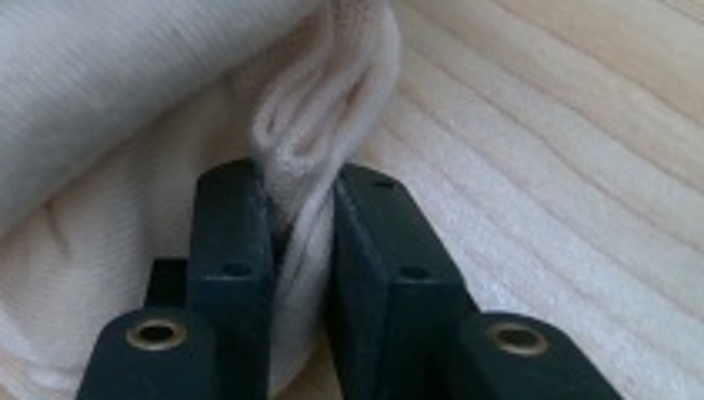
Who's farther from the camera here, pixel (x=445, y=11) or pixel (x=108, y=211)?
pixel (x=445, y=11)

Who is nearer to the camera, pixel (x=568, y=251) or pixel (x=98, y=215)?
pixel (x=98, y=215)

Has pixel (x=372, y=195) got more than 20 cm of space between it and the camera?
no

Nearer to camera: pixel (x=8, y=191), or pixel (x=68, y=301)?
pixel (x=8, y=191)

